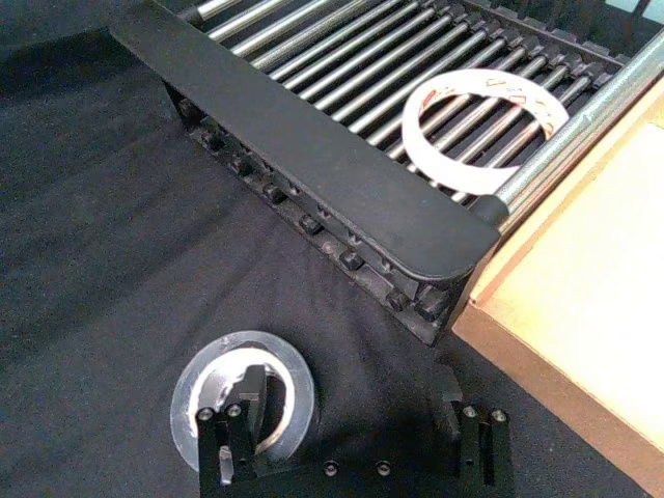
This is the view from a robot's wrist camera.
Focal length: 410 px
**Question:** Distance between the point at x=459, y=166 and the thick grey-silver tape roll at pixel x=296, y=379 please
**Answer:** roughly 13.5 centimetres

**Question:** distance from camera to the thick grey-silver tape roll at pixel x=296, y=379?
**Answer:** roughly 16.8 centimetres

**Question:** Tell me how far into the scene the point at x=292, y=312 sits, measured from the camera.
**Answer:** roughly 21.0 centimetres

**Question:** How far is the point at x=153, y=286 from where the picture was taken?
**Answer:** roughly 22.4 centimetres

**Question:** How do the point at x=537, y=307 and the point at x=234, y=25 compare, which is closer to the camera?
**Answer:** the point at x=537, y=307

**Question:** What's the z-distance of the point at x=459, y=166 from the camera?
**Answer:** roughly 21.4 centimetres

